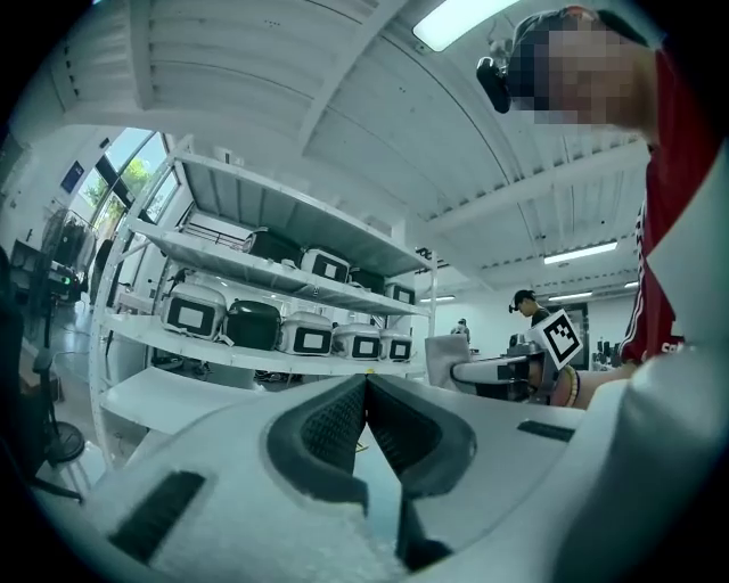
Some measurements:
**Question:** How far off is the surface at (219, 247) from whoever took this picture?
Options: 0.60 m | 0.06 m | 0.28 m | 0.14 m
**Answer:** 0.60 m

**Question:** What distance separates the surface at (235, 177) from the camera?
Options: 0.09 m | 0.17 m | 0.34 m | 0.67 m
**Answer:** 0.67 m

**Question:** How far back from the lens is the surface at (407, 204)?
Options: 19.37 m | 2.19 m | 4.53 m | 9.36 m
**Answer:** 2.19 m

**Question:** For this image, determine the depth of the surface at (250, 371).
Options: 2.29 m | 4.98 m
**Answer:** 2.29 m

**Question:** Could you estimate how far the surface at (463, 144) is from the camera?
Options: 1.20 m | 2.06 m | 3.54 m
**Answer:** 1.20 m

**Question:** Tell me how far into the scene the surface at (434, 263) sits, measured from the camera.
Options: 0.91 m | 1.46 m
**Answer:** 1.46 m

**Question:** What's the as-the-crow-flies distance from the surface at (434, 263) to the surface at (250, 371)?
Options: 1.71 m | 5.27 m | 3.00 m
**Answer:** 3.00 m

**Question:** Compute the norm of the vector from the surface at (219, 247) to the surface at (407, 204).
Options: 2.24 m | 3.95 m
**Answer:** 2.24 m

